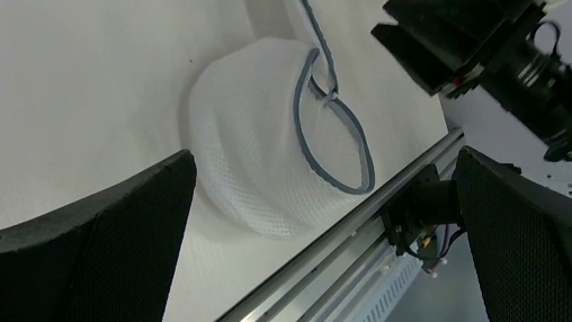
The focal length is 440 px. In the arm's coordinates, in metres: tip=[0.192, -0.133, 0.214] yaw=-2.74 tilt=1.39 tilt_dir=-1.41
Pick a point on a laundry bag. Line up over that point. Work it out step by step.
Laundry bag: at (280, 149)
Where the gripper would land: (52, 212)
Gap right in the picture ≈ 0.108 m
Gap up in the picture ≈ 0.049 m
Picture right, in the arm's axes = (cos(yaw), sin(yaw)) = (cos(-2.74), sin(-2.74)) = (-0.920, -0.391)
Picture up, in the arm's axes = (-sin(yaw), cos(yaw)) = (0.391, -0.920)
Move = gap right × picture right + gap up × picture up = 0.108 × (-0.920, -0.391) + 0.049 × (0.391, -0.920) = (-0.080, -0.087) m
Target = tip + move = (0.192, -0.133) + (-0.080, -0.087) = (0.112, -0.220) m
Distance to move = √((-0.080)² + (-0.087)²) = 0.118 m
Lined up to begin with (within 0.02 m)? 0.118 ≥ 0.02, so no
